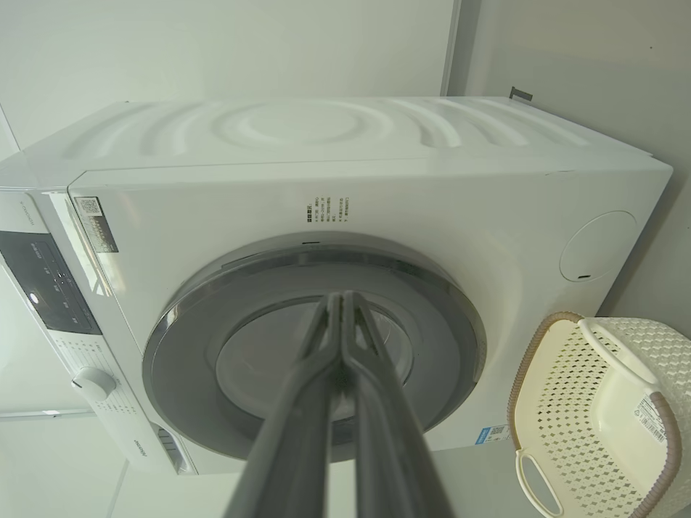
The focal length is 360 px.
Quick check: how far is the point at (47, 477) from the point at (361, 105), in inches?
Best guess: 62.1 inches.

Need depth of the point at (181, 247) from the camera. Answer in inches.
15.0 inches or so.

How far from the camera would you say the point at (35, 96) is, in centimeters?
Estimated at 84.4 centimeters.

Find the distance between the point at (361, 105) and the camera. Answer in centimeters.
57.7 centimeters or so.

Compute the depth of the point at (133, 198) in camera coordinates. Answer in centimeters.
About 34.2 centimeters.

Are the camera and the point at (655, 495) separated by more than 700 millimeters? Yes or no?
no

